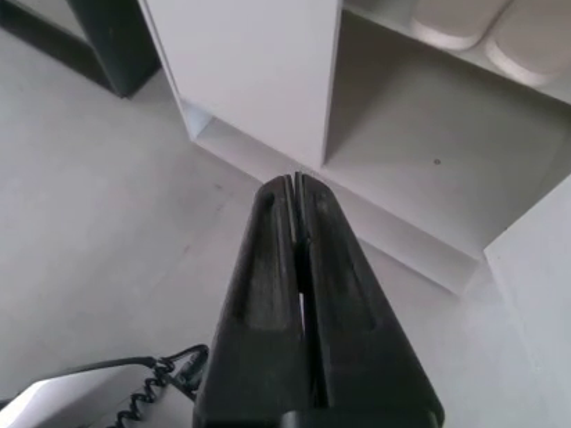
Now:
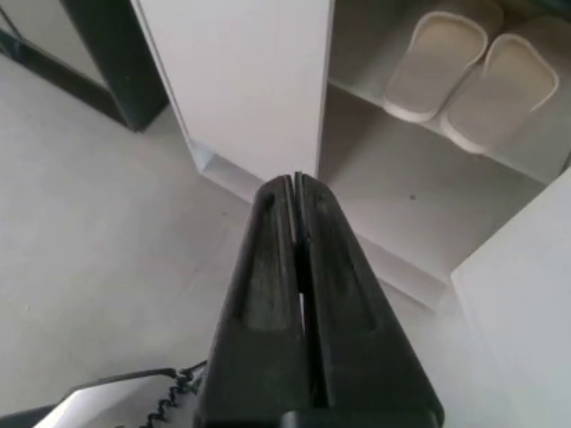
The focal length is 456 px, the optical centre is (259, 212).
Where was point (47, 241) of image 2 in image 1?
[22, 218]
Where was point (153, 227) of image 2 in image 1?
[140, 202]
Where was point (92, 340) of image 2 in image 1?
[68, 328]
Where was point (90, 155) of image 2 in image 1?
[72, 124]
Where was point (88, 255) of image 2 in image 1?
[66, 233]
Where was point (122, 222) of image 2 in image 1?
[105, 196]
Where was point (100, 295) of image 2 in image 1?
[78, 278]
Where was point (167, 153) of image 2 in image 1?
[157, 120]
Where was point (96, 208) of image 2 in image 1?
[77, 181]
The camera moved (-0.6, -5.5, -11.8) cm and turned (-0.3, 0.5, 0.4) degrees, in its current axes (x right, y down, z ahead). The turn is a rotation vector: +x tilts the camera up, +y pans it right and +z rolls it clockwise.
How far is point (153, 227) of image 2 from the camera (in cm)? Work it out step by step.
In image 1: (140, 202)
Lens distortion: small
Without the rotation = (140, 202) rotated by (0.3, -0.5, -0.4) degrees = (136, 200)
Shift in y = 200 - 227 = -27 px
Pixels from centre = 200 - 212 = -12 px
Depth = (focal length * move down - pixels from centre * move ahead) / shift = (456 * (-5.5) - (-12) * (-11.8)) / (-27) = (-2508 - 141.6) / (-27) = -2649.6 / (-27) = 98.1 cm
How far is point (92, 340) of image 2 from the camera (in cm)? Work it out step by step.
In image 1: (68, 328)
Lens distortion: small
Without the rotation = (68, 328) rotated by (0.3, -0.5, -0.4) degrees = (64, 327)
Shift in x = 64 - 92 = -28 px
Pixels from centre = 64 - 259 = -195 px
Depth = (focal length * move right - pixels from centre * move ahead) / shift = (456 * (-0.6) - (-195) * (-11.8)) / (-28) = (-273.6 - 2301) / (-28) = -2574.6 / (-28) = 92.0 cm
